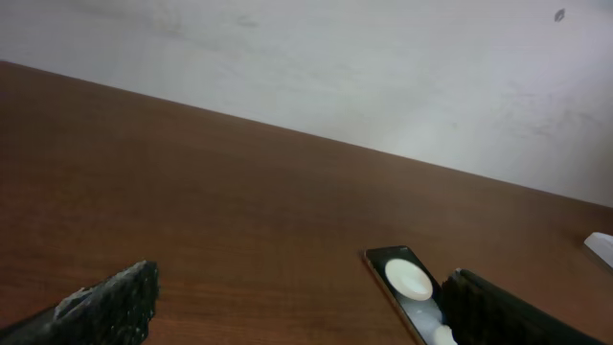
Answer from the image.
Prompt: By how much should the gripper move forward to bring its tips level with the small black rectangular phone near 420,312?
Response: 151 millimetres

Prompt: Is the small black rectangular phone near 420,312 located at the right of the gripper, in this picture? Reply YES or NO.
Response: YES

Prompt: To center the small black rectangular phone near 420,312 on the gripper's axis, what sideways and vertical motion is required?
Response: right 116 millimetres, down 196 millimetres

